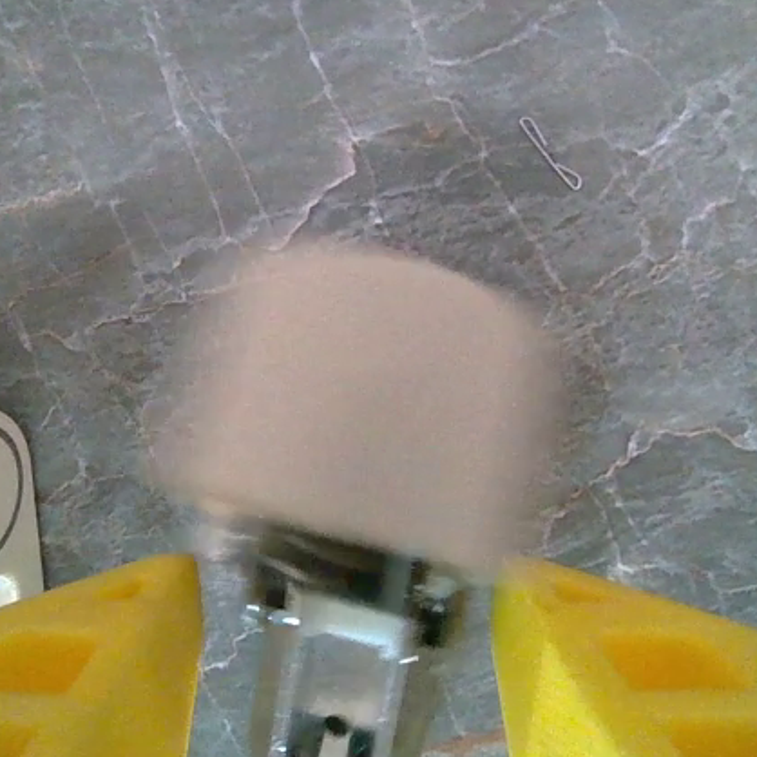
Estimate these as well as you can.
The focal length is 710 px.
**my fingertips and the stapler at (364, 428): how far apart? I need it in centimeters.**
2.4 centimeters

